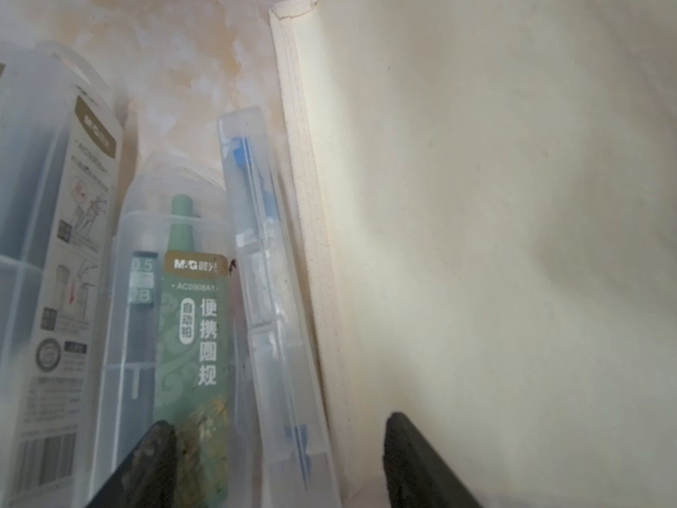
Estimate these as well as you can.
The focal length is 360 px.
Report the depth value at pixel (218,257). Tell me briefly. 129 mm, roughly.
So how far away from us is pixel (664,94) in this picture? Tell me briefly. 71 mm from the camera.
am i right that pixel (258,410) is further from camera than pixel (121,25) no
distance from camera to pixel (18,27)? Answer in a sentence. The depth is 125 mm.
